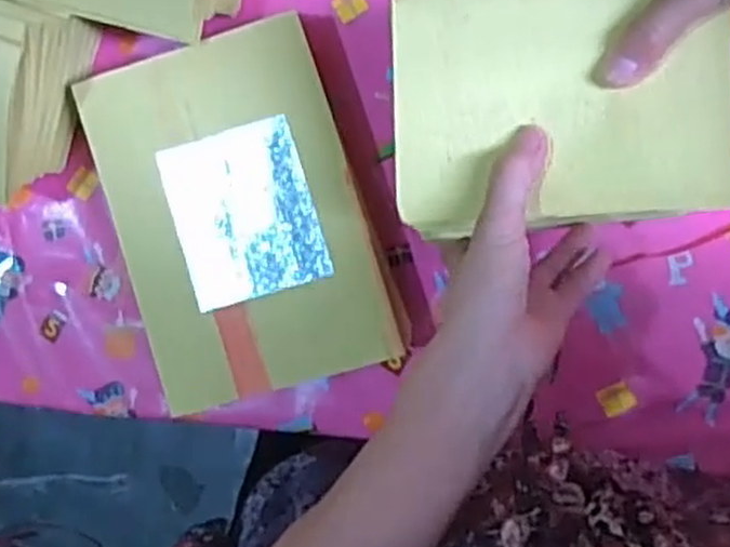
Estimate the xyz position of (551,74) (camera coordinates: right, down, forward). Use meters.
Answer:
(0.092, -0.101, 0.430)

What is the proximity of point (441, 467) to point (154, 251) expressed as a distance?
0.256 m

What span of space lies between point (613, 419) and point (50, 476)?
1119 mm

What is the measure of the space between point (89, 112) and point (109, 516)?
1062 millimetres

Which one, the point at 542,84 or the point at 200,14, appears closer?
the point at 542,84

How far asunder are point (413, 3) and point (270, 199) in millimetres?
173

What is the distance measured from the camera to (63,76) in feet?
1.787

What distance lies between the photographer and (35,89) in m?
0.519

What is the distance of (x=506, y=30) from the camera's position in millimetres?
423

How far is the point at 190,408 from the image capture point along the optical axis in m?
0.557

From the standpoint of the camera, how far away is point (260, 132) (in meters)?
0.531

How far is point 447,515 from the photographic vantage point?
1.275ft

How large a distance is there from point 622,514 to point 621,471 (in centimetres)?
16.1

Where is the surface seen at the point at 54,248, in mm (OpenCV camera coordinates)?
(-226, -19, 596)

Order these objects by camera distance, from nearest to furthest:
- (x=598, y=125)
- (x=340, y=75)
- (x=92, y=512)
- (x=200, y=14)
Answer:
(x=598, y=125), (x=200, y=14), (x=340, y=75), (x=92, y=512)

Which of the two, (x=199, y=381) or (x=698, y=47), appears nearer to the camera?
(x=698, y=47)

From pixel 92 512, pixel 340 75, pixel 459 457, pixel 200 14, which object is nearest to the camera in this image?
pixel 459 457

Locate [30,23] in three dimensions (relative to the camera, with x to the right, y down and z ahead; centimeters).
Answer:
(-20.6, -15.4, 48.9)

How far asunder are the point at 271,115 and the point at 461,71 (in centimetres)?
14.7

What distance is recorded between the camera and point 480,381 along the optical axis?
0.403 m

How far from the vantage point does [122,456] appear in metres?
1.417

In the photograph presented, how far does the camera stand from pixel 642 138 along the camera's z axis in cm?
42.9
